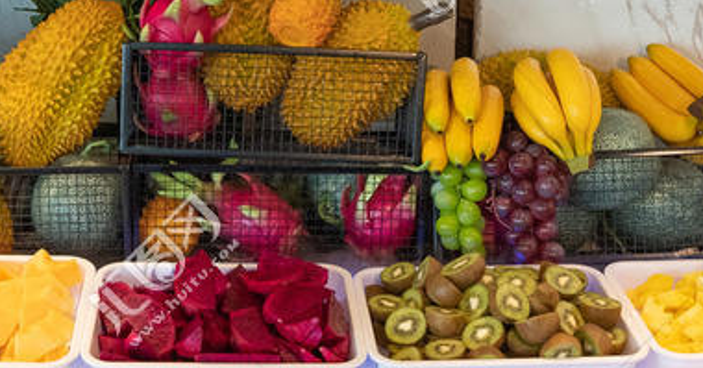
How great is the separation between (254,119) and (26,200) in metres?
0.54

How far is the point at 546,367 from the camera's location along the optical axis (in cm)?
202

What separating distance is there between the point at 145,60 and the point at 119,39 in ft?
0.54

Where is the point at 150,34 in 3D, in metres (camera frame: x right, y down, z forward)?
(-0.43, -0.32, 2.42)

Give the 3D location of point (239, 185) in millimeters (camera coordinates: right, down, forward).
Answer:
(-247, 3, 2489)

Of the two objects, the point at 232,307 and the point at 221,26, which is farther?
the point at 221,26

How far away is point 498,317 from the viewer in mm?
2101

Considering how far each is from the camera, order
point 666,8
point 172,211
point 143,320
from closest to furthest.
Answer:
point 143,320 < point 172,211 < point 666,8

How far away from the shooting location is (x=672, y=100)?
278 centimetres

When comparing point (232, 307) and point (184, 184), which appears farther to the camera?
point (184, 184)

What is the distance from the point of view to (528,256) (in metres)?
2.51

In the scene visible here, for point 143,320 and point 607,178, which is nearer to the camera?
point 143,320

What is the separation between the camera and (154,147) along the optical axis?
7.89ft

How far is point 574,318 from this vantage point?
212 cm

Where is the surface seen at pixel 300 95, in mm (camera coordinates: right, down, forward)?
(-113, -191, 2465)

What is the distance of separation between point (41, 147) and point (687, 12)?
160cm

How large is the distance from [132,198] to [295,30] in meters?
0.50

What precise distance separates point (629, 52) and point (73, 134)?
1412 mm

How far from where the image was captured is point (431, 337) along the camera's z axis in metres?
2.08

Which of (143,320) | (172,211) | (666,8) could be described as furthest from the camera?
(666,8)

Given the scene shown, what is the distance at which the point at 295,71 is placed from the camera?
2485mm

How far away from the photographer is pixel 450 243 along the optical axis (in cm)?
250

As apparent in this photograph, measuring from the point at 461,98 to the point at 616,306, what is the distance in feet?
1.90
